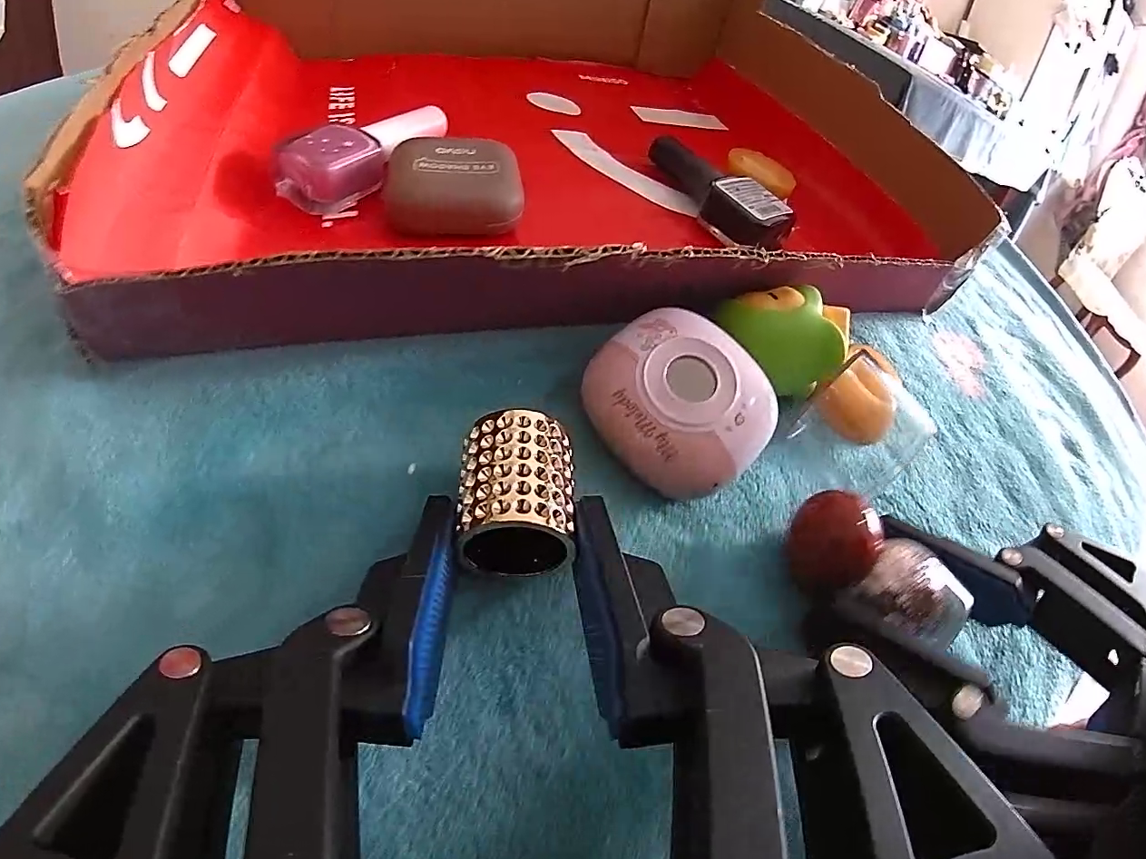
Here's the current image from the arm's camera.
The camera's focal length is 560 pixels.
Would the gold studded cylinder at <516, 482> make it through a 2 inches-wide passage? yes
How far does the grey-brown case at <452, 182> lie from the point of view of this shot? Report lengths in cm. 18.5 centimetres
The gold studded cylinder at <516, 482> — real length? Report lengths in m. 0.038 metres
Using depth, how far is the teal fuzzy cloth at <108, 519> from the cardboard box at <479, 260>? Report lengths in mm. 114 millimetres
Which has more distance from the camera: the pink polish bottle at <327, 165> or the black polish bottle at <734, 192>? the black polish bottle
